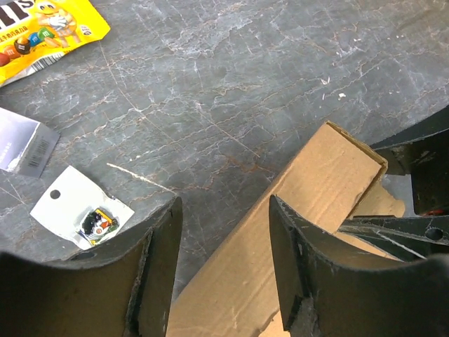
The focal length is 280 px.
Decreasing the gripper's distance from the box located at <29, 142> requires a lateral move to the left.
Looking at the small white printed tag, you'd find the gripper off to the right in this shot.
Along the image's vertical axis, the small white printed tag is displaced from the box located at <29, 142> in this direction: down.
